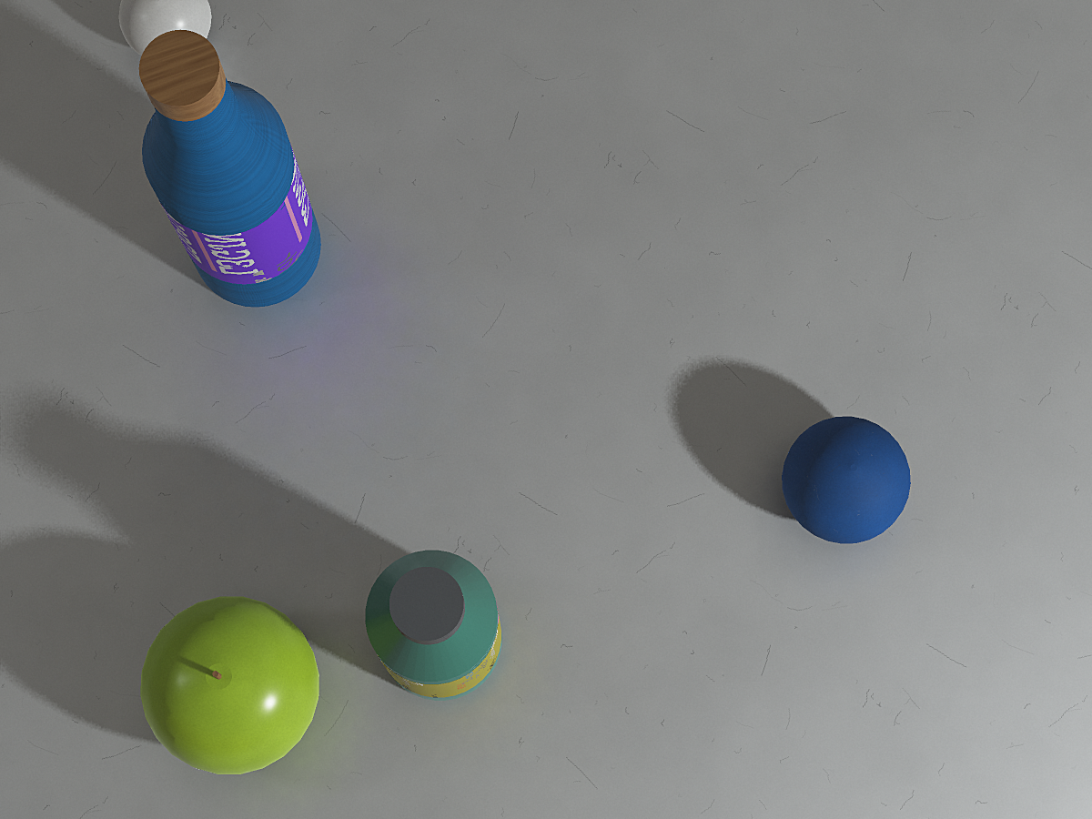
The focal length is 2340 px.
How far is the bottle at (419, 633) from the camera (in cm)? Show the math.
Real size ≈ 5.4 cm
Endpoints: (378, 657), (492, 592)
Size in pixels = √((492 − 378)² + (657 − 592)²) = 131 px
Depth = focal length × real size / size in pixels = 2340 × 5.4 / 131 = 96.5 cm
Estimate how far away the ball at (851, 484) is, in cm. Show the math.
Real size ≈ 5.6 cm
Endpoints: (801, 434), (891, 524)
Size in pixels = √((891 − 801)² + (524 − 434)²) = 127 px
Depth = focal length × real size / size in pixels = 2340 × 5.6 / 127 = 103.2 cm
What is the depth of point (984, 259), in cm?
109.3
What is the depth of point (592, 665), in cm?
105.3
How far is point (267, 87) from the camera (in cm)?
111.3
